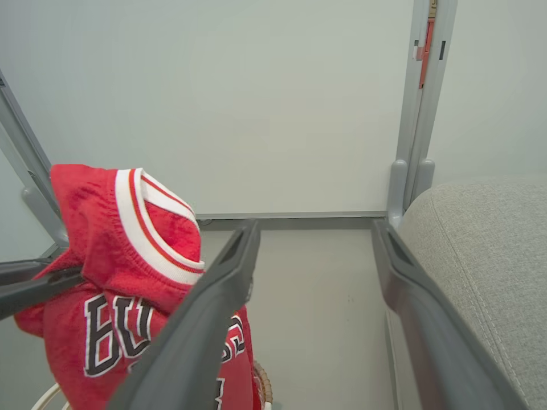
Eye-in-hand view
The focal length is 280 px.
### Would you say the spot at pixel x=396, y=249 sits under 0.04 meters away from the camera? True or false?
False

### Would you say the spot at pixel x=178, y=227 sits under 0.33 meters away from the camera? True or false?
True

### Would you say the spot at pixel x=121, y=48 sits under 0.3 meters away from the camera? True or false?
False

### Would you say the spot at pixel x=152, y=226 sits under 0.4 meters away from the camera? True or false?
True

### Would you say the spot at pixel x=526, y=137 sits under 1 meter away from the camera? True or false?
True

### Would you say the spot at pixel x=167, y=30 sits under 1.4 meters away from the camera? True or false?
True

